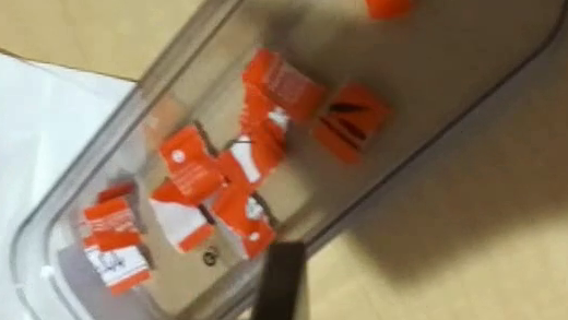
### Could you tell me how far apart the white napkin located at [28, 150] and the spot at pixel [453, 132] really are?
roughly 21.1 cm

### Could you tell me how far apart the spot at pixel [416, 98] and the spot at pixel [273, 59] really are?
roughly 5.5 cm

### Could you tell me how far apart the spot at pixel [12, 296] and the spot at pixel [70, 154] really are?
roughly 9.5 cm

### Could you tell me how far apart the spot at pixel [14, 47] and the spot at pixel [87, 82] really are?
roughly 4.5 cm

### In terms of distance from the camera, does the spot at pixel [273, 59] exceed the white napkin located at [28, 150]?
nope

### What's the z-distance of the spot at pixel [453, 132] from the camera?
27.2 cm or so.

